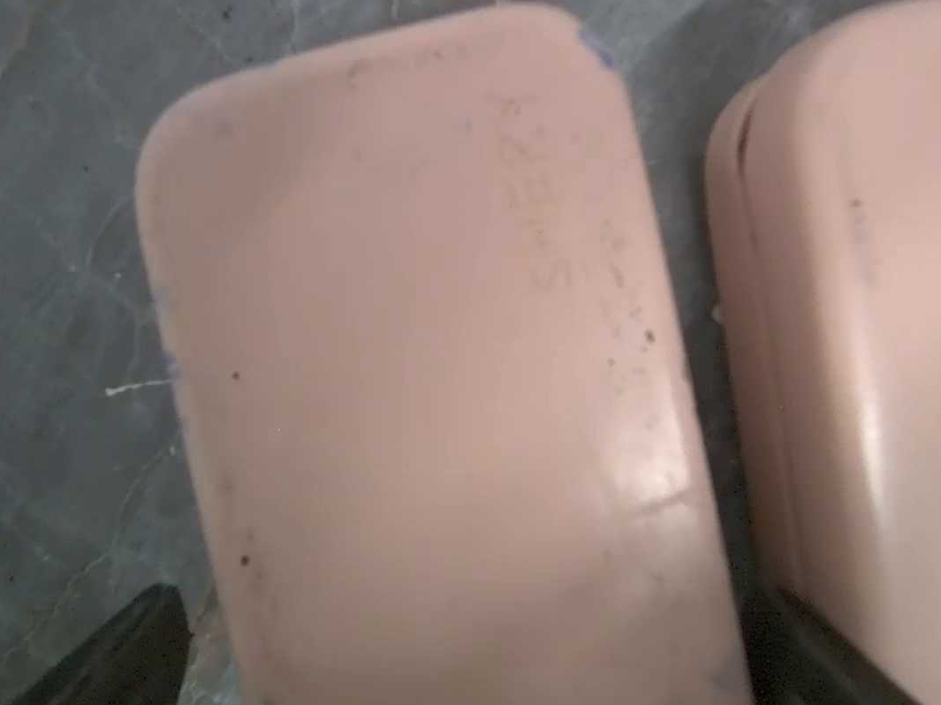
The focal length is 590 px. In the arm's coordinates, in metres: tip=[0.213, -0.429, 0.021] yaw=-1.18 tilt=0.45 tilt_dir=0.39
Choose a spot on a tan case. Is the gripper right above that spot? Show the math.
Tan case: at (398, 215)
Where the gripper would land: (468, 605)
Error right in the image ≈ -0.009 m
Error up in the image ≈ 0.058 m
Image right, in the arm's axes = (cos(yaw), sin(yaw)) = (cos(-1.18), sin(-1.18)) = (0.381, -0.925)
Image up, in the arm's axes = (-sin(yaw), cos(yaw)) = (0.925, 0.381)
Move = error right × image right + error up × image up = -0.009 × (0.381, -0.925) + 0.058 × (0.925, 0.381) = (0.050, 0.030) m
New position = tip + move = (0.213, -0.429) + (0.050, 0.030) = (0.263, -0.399) m
Length of the move = √(0.050² + 0.030²) = 0.058 m
Lined up (within 0.02 m)? 0.058 ≥ 0.02, so no
